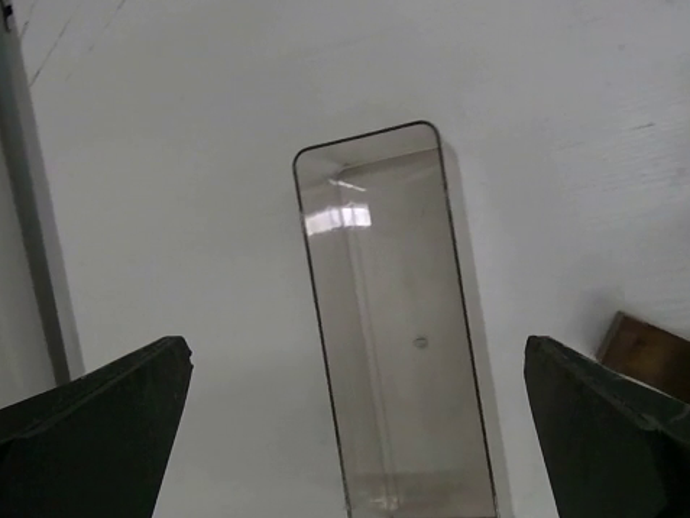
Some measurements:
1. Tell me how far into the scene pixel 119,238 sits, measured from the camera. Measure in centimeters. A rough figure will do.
41
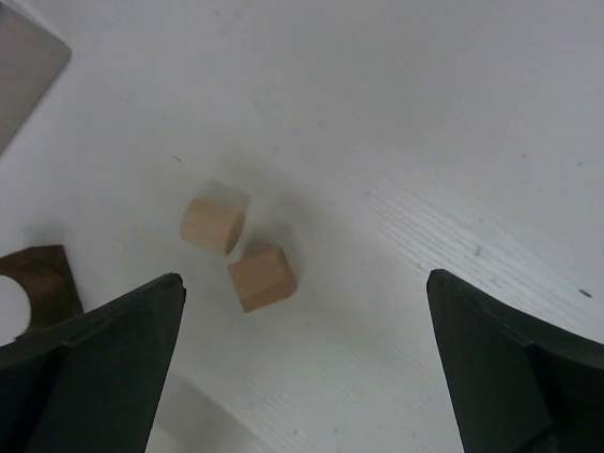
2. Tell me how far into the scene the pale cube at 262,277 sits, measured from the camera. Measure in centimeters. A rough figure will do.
25
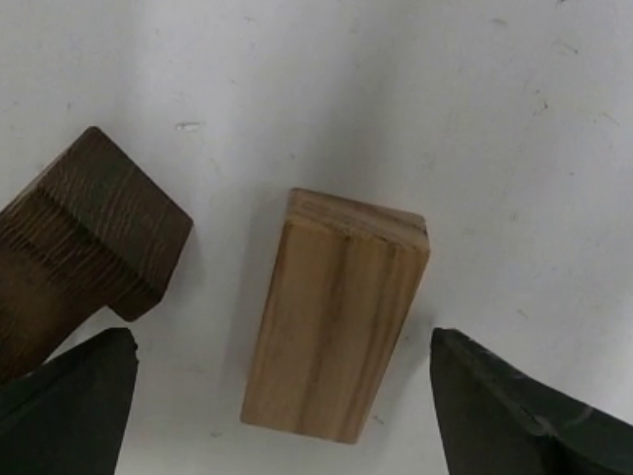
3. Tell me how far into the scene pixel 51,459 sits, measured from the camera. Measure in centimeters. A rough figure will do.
10
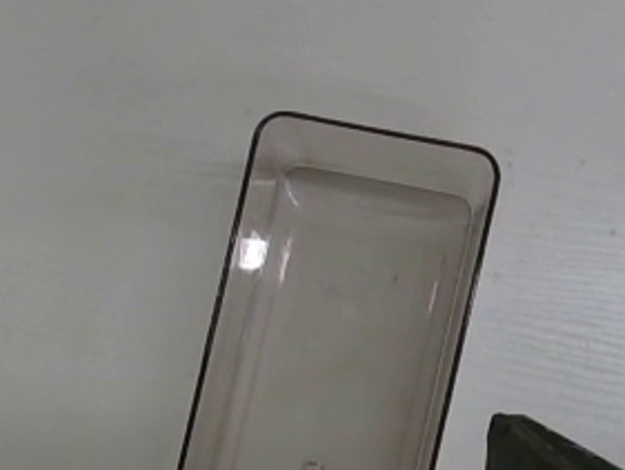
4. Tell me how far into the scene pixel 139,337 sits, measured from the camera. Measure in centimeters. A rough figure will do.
33
